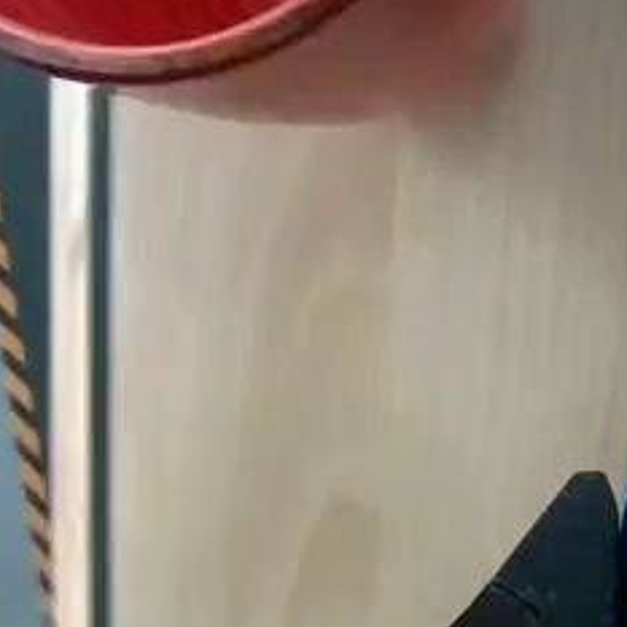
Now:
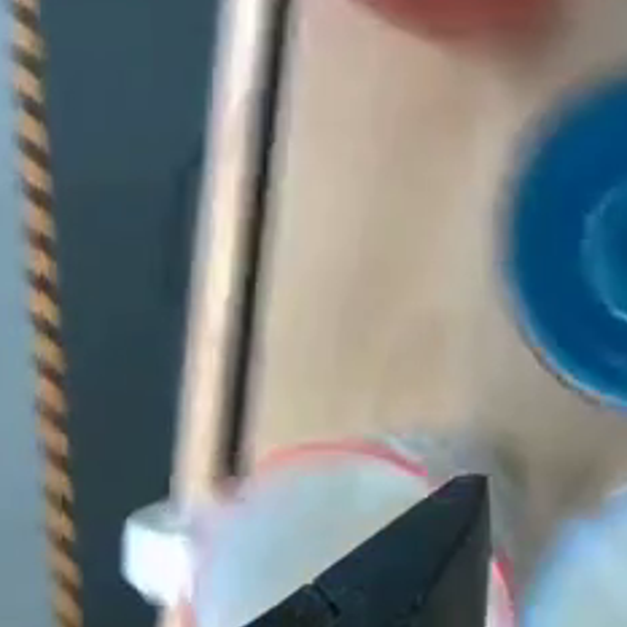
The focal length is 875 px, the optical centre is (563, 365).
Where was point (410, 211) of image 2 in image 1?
[309, 352]
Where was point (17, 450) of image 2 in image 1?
out of view
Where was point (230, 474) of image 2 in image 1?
out of view
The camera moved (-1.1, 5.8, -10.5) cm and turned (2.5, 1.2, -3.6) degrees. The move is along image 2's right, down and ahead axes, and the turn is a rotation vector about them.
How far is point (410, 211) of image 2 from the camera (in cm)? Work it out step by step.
In image 1: (309, 352)
Lens distortion: small
Without the rotation = (309, 352) rotated by (-2.5, -1.2, 3.6) degrees = (289, 374)
Parallax in y = 374 - 211 = 163 px
Pixels from centre = 374 - 365 = 9 px
Depth = (focal length × move down - pixels from centre × move ahead) / parallax = (875 × 5.8 - 9 × (-10.5)) / 163 = (5075 - (-94.5)) / 163 = 5169.5 / 163 = 31.7 cm
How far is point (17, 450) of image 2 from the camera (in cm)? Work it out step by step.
In image 1: out of view, so can't triangulate
Depth by eye ≈ 126.9 cm
